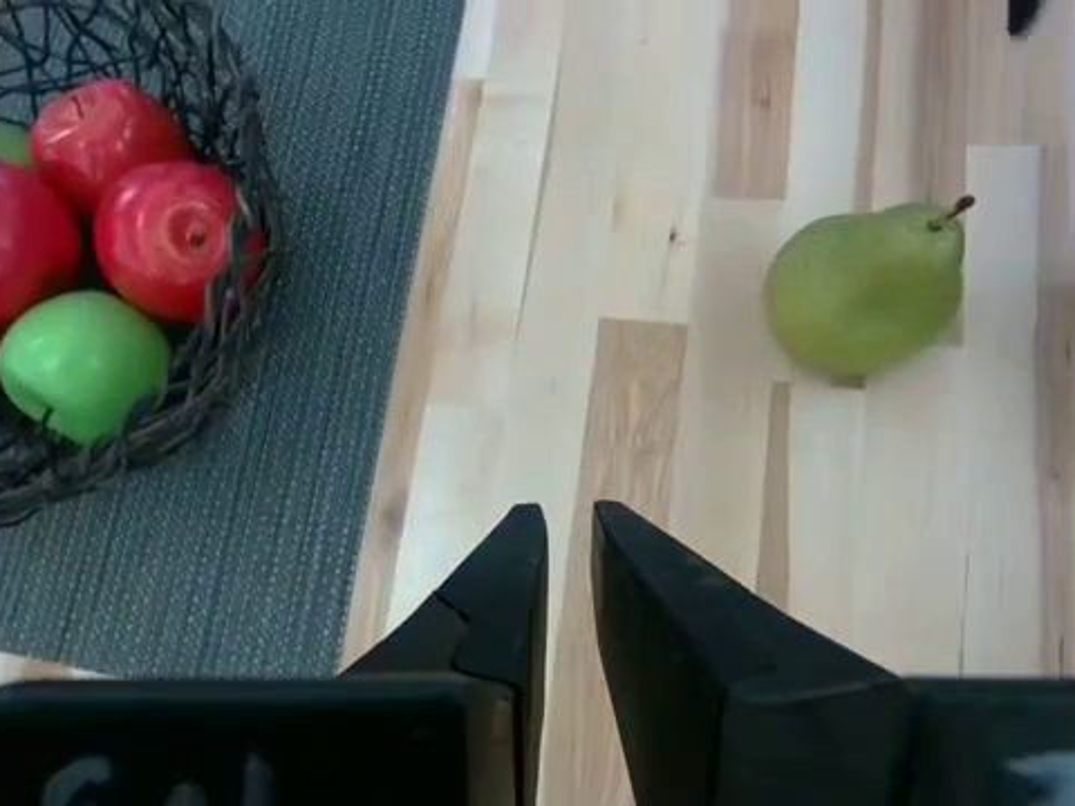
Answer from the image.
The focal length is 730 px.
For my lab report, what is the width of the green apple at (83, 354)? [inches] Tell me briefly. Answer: Somewhere near 2.7 inches.
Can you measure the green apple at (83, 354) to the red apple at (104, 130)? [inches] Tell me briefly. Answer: I get 4.9 inches.
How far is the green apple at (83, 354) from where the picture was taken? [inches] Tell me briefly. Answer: The green apple at (83, 354) sits about 13.8 inches away.
